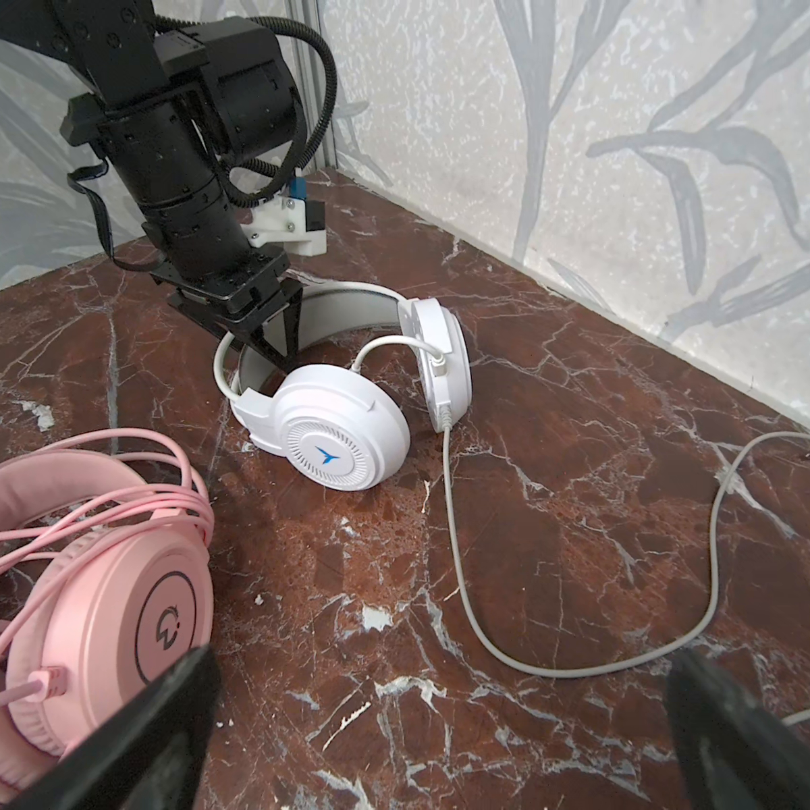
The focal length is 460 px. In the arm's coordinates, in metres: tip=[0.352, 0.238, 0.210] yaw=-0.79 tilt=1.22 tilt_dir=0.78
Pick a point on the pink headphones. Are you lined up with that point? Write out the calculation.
Pink headphones: at (15, 632)
Where the gripper would land if it went straight down: (428, 787)
Gap right in the image ≈ -0.169 m
Gap up in the image ≈ 0.038 m
Image right, in the arm's axes = (cos(yaw), sin(yaw)) = (cos(-0.79), sin(-0.79)) = (0.704, -0.710)
Image up, in the arm's axes = (-sin(yaw), cos(yaw)) = (0.710, 0.704)
Move = gap right × image right + gap up × image up = -0.169 × (0.704, -0.710) + 0.038 × (0.710, 0.704) = (-0.092, 0.147) m
Target = tip + move = (0.352, 0.238) + (-0.092, 0.147) = (0.260, 0.385) m
Distance to move = √((-0.092)² + 0.147²) = 0.173 m
Lined up (within 0.02 m)? 0.173 ≥ 0.02, so no
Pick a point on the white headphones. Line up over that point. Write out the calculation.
White headphones: at (339, 434)
Where the gripper would land if it went straight down: (428, 787)
Gap right in the image ≈ -0.058 m
Gap up in the image ≈ 0.162 m
Image right, in the arm's axes = (cos(yaw), sin(yaw)) = (cos(-0.79), sin(-0.79)) = (0.704, -0.710)
Image up, in the arm's axes = (-sin(yaw), cos(yaw)) = (0.710, 0.704)
Move = gap right × image right + gap up × image up = -0.058 × (0.704, -0.710) + 0.162 × (0.710, 0.704) = (0.074, 0.155) m
Target = tip + move = (0.352, 0.238) + (0.074, 0.155) = (0.426, 0.393) m
Distance to move = √(0.074² + 0.155²) = 0.172 m
Lined up before moving (within 0.02 m)? 0.172 ≥ 0.02, so no
